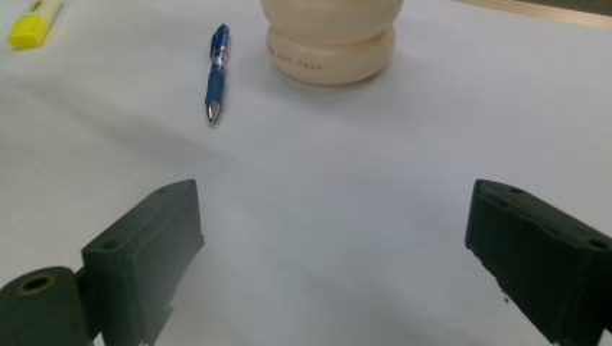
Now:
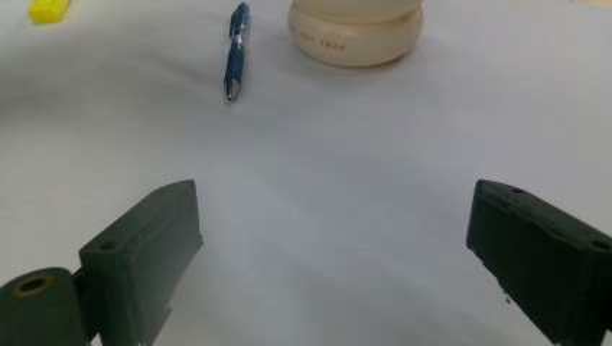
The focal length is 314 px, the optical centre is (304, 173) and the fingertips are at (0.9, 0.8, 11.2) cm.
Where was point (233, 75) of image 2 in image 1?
[213, 96]
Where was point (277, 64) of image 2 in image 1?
[258, 84]
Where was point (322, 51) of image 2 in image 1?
[300, 71]
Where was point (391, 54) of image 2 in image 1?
[367, 72]
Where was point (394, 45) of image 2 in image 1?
[369, 64]
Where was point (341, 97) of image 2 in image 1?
[320, 114]
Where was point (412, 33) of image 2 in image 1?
[385, 52]
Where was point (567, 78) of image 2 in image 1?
[531, 89]
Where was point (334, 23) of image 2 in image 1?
[310, 45]
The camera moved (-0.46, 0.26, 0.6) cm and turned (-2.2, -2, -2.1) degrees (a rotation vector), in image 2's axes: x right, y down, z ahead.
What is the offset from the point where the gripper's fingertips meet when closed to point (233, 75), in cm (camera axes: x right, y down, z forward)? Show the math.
In image 1: (213, 96)
Lens distortion: small
Without the rotation = (213, 96) rotated by (2.2, 2, 2.1) degrees = (227, 81)
Disparity in x = 227 − 233 = -6 px, too small to triangulate
Estimated depth ≈ 21.5 cm
Right of the camera = (x − centre x) × depth / focal length = (233 − 304) × 21.5 / 314 = -4.9 cm
Down from the camera = (y − centre y) × depth / focal length = (75 − 173) × 21.5 / 314 = -6.7 cm
From the fingertips = (right, down, depth) − fingertips = (-4.9, -6.7, 21.5) − (0.9, 0.8, 11.2) = (-5.8, -7.5, 10.3) cm
If I closed now, would that point be between the fingertips? no
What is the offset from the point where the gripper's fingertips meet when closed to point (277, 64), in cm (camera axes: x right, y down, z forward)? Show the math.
In image 1: (258, 84)
Lens distortion: small
Without the rotation = (258, 84) rotated by (2.2, 2, 2.1) degrees = (272, 70)
Disparity in y = 70 − 64 = 6 px, too small to triangulate
Estimated depth ≈ 23.8 cm
Right of the camera = (x − centre x) × depth / focal length = (277 − 304) × 23.8 / 314 = -2.0 cm
Down from the camera = (y − centre y) × depth / focal length = (64 − 173) × 23.8 / 314 = -8.3 cm
From the fingertips = (right, down, depth) − fingertips = (-2.0, -8.3, 23.8) − (0.9, 0.8, 11.2) = (-2.9, -9.1, 12.6) cm
If I closed now, would that point be between the fingertips? no
